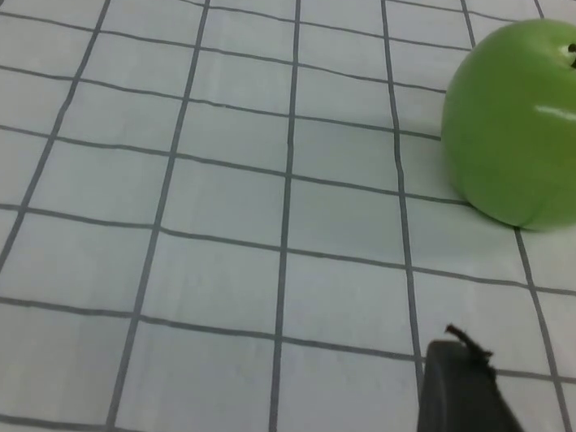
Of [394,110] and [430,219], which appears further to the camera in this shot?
[394,110]

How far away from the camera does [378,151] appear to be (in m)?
0.325

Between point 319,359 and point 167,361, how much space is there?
50mm

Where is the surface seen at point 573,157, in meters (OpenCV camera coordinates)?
(0.102, -0.021, 0.267)

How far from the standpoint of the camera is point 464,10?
42.9 centimetres

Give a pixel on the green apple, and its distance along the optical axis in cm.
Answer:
[553,123], 26.4 cm

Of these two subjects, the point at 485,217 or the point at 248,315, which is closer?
the point at 248,315

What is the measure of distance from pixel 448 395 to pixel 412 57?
0.307 metres

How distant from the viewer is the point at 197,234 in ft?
0.887

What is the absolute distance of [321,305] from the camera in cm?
25.8

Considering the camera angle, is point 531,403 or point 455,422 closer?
point 455,422

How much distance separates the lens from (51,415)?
211mm

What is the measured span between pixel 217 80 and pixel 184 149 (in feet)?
0.171

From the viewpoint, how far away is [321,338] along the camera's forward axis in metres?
0.248

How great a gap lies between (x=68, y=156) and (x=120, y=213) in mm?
37

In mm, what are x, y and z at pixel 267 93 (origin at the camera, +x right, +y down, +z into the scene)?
(-9, -57, 339)

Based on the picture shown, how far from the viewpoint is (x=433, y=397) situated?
4.26 inches

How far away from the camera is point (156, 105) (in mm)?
319
